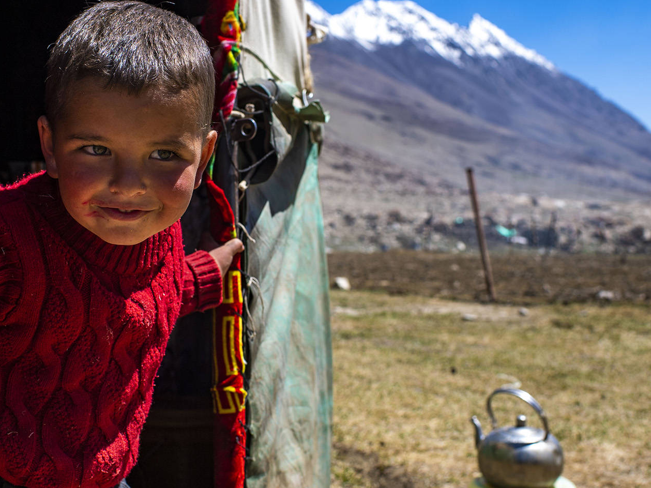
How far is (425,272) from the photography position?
14.2 meters

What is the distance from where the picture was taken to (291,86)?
2.03m

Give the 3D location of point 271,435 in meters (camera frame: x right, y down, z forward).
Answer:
(-0.14, 0.50, 1.94)

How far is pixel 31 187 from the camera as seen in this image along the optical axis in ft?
3.97

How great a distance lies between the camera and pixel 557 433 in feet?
15.1

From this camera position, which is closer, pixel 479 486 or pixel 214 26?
pixel 214 26

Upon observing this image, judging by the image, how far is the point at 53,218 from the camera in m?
1.19

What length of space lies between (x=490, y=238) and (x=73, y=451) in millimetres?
25356

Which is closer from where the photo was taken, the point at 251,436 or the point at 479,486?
the point at 251,436

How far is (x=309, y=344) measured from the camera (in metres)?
2.26

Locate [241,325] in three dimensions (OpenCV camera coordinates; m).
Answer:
(-0.20, 0.20, 1.78)

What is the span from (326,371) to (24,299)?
147 centimetres

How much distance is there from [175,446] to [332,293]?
8646mm

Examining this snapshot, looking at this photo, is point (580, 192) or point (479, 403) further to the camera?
point (580, 192)

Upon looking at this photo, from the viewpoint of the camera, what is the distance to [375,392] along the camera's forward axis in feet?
17.6

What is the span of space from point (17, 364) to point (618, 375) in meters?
5.80

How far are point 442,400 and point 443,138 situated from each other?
72915 mm

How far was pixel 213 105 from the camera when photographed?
1332mm

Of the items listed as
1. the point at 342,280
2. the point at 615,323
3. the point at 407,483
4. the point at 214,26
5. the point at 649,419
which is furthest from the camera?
the point at 342,280

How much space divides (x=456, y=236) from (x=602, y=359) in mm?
17725

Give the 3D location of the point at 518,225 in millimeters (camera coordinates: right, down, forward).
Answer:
(7284, -715, 28687)

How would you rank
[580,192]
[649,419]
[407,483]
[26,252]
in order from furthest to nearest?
[580,192]
[649,419]
[407,483]
[26,252]

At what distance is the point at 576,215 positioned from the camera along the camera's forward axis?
35.9m
